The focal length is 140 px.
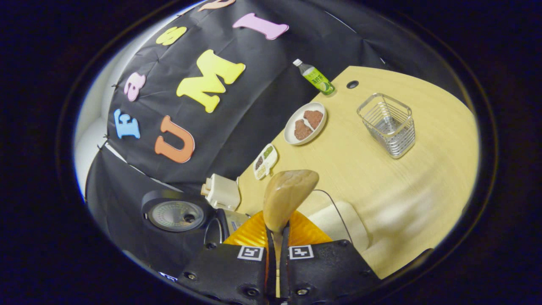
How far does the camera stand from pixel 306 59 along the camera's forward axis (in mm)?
557

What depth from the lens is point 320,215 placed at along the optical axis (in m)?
0.26

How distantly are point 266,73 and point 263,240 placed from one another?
0.77 metres

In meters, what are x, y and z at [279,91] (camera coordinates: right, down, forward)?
(0.043, -0.399, 0.671)

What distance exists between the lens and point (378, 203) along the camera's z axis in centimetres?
17.8

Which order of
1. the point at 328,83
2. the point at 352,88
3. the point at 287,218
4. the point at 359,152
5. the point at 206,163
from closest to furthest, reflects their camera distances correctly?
the point at 287,218 → the point at 359,152 → the point at 352,88 → the point at 328,83 → the point at 206,163

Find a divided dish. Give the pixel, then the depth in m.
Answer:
(264,161), 0.609 m

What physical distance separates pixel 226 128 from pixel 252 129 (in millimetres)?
153

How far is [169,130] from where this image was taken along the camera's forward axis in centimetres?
66.6

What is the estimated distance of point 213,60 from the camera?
0.52 m

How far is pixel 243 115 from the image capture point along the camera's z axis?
719 millimetres

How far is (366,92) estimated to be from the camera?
0.32 m

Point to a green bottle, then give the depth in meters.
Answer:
[315,77], 0.410 meters

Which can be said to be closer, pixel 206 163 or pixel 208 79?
pixel 208 79

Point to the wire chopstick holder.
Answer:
(387, 125)

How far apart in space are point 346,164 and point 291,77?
61.9cm

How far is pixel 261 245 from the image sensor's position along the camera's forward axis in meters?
0.07

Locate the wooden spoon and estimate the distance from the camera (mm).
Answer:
(288,192), 83 mm

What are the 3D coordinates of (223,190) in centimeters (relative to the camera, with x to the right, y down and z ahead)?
(-22.1, 18.2, 57.3)

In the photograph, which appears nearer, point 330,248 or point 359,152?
point 330,248

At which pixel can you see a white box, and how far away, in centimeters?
[222,192], 56.0 centimeters

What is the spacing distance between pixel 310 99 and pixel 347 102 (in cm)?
37.9
